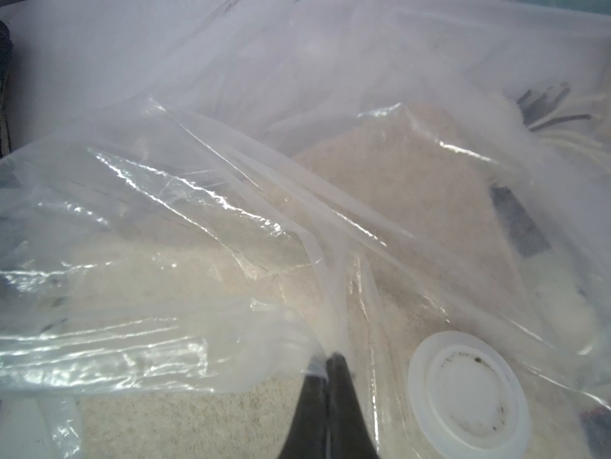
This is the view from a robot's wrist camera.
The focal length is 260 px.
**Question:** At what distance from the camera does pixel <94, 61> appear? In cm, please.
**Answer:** ~32.7 centimetres

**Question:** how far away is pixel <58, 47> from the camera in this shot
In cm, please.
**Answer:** ~34.5 centimetres

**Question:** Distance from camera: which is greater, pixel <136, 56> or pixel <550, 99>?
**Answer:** Pixel <136, 56>

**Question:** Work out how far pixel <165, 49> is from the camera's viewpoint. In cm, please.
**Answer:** ~30.1 centimetres

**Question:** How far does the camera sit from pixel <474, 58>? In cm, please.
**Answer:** ~20.6 centimetres

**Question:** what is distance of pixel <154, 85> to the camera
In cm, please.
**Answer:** ~29.7 centimetres

